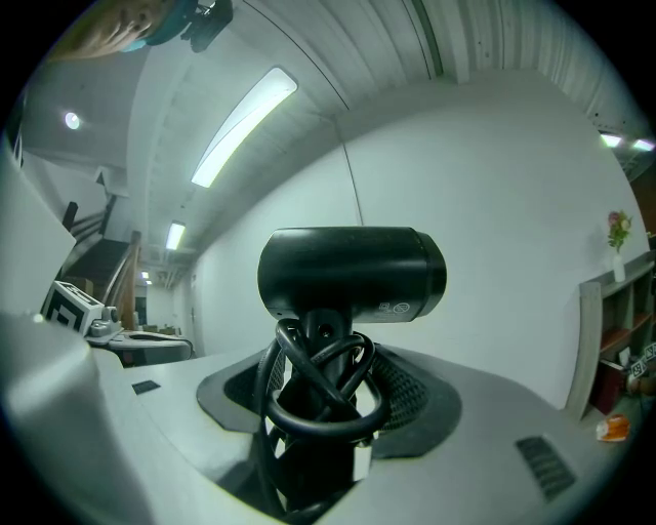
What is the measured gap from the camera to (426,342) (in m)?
0.55

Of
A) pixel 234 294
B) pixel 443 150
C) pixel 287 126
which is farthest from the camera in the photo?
pixel 234 294

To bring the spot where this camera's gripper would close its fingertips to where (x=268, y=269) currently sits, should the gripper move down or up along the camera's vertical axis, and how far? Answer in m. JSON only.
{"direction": "up", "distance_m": 0.052}

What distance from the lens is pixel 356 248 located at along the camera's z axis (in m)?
0.10

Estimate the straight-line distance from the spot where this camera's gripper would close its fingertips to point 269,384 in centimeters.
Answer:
4.7

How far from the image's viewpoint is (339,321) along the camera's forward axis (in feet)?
0.31

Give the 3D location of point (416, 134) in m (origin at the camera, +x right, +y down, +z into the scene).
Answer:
(0.498, -0.753, 0.650)

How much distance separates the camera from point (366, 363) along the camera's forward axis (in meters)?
0.08

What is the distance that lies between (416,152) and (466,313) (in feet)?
2.69

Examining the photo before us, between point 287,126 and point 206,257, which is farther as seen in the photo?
point 206,257

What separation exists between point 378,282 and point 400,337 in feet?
2.20

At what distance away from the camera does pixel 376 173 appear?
30.30 inches

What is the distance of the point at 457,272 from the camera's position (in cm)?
52.5

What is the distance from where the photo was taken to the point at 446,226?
0.56 m

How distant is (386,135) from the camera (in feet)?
2.46

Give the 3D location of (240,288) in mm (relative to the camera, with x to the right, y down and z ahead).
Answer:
(-902, 219, 1445)

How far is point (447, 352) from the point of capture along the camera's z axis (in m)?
0.50

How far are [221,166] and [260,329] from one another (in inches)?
54.03

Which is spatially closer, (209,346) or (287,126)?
(287,126)

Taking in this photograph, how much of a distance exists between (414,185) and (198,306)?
362.7 cm

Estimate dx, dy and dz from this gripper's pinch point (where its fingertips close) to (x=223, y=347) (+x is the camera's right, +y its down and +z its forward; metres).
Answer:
(-1.322, 0.959, 1.507)

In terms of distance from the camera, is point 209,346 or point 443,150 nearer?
point 443,150

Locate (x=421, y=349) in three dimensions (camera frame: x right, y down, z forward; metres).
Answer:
(0.396, 0.350, 0.558)

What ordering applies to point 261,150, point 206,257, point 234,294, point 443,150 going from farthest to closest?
point 206,257 → point 234,294 → point 261,150 → point 443,150

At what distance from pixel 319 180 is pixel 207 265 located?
7.871 ft

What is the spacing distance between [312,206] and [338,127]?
71.2 centimetres

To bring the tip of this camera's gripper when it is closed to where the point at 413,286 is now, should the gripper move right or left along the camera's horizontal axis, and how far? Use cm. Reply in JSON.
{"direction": "right", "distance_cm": 6.1}
